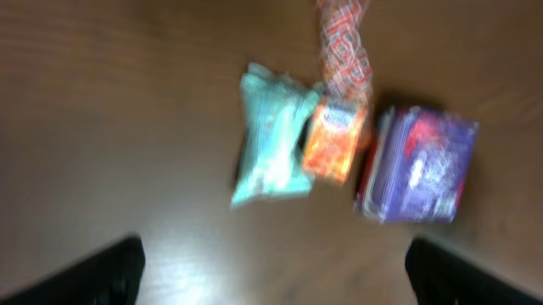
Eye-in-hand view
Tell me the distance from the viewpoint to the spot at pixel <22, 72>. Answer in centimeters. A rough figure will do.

22 cm.

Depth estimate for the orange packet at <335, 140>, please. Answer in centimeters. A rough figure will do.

29 cm.

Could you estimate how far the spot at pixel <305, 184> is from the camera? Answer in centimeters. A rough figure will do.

29 cm.

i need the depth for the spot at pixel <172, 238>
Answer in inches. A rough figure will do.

11 in.

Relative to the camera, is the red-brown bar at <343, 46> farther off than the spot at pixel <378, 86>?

Nope.

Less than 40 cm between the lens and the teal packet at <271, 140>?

Yep.

